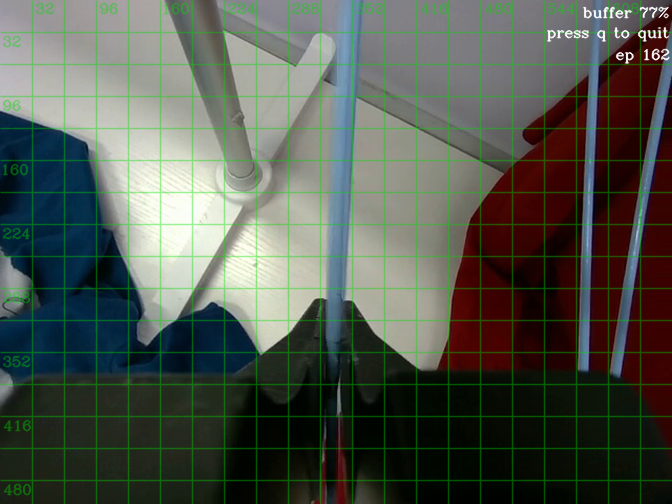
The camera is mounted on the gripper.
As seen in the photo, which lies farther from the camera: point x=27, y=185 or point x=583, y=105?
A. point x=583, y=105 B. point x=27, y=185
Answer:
B
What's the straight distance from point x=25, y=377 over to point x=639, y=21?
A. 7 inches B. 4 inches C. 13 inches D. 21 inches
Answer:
D
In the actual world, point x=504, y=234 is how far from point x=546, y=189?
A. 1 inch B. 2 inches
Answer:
B
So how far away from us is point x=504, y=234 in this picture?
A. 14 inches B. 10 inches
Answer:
A
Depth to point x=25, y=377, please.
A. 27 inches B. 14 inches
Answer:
B
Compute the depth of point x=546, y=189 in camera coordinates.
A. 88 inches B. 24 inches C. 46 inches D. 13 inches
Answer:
D
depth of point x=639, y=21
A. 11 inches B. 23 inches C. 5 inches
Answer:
A
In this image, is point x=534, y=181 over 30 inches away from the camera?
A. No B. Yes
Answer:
A
